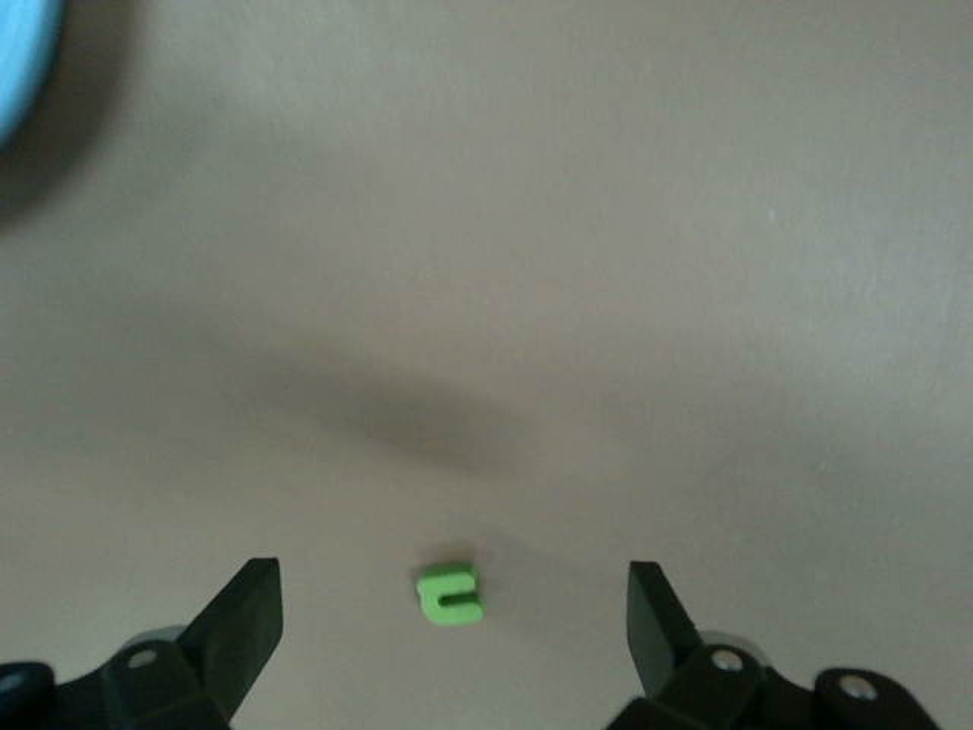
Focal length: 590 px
Rotating the image by a full turn, which half holds the blue plate at (25,44), right or left?
left
Is the blue plate at (25,44)'s pixel x-coordinate less than half the image width?
yes
